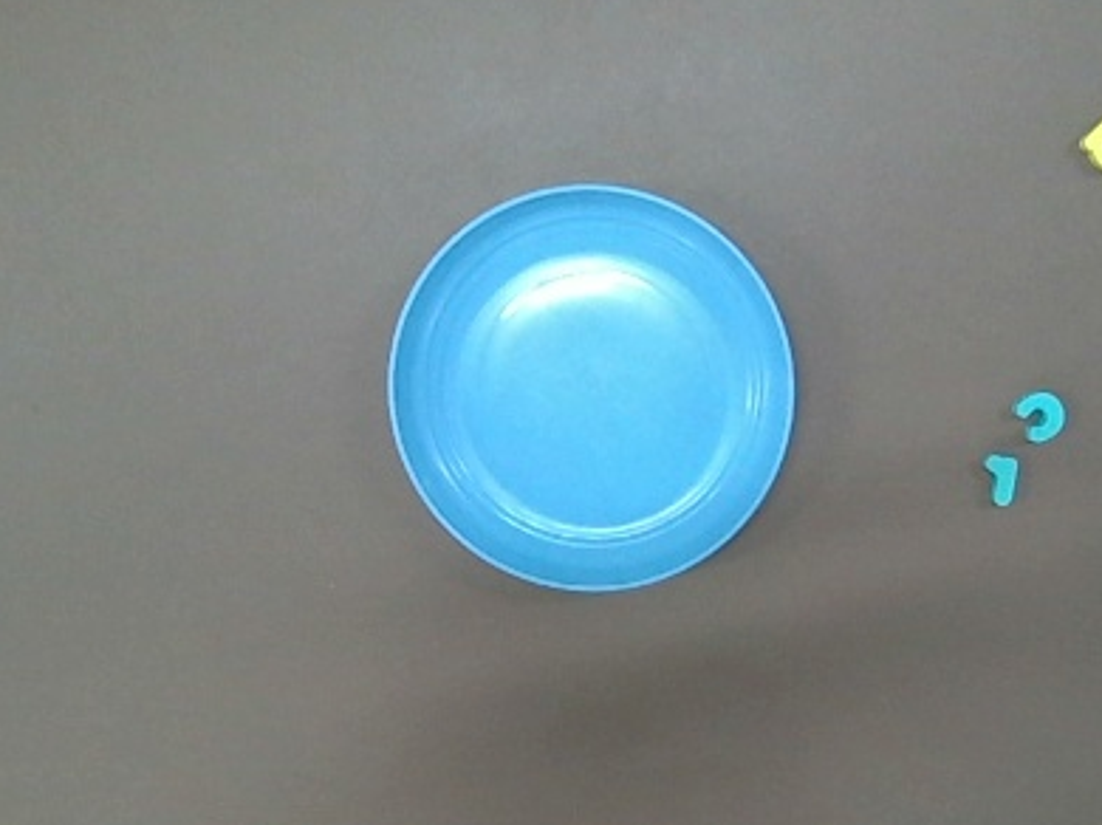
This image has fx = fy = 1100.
The true width of the empty blue plate is 19.9 cm.
